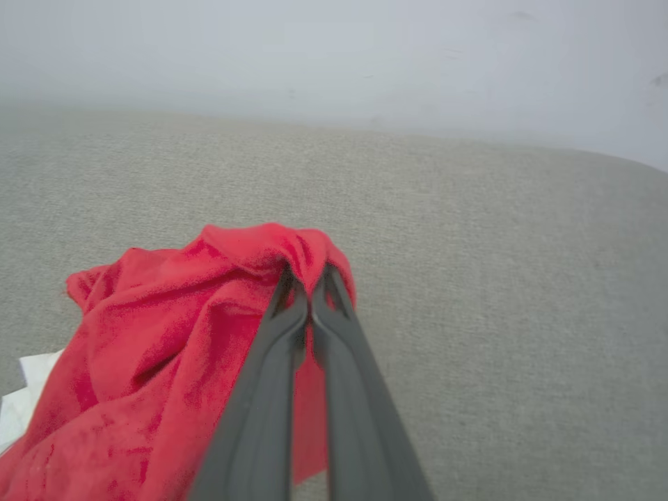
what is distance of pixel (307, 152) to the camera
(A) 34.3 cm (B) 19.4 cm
A
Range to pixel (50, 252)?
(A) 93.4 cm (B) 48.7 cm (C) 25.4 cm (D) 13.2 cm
C
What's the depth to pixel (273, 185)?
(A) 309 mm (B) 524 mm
A
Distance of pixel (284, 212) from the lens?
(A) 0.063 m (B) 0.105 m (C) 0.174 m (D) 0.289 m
D
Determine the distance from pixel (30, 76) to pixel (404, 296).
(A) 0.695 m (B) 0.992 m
A
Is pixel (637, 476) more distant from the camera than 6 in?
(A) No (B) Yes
B
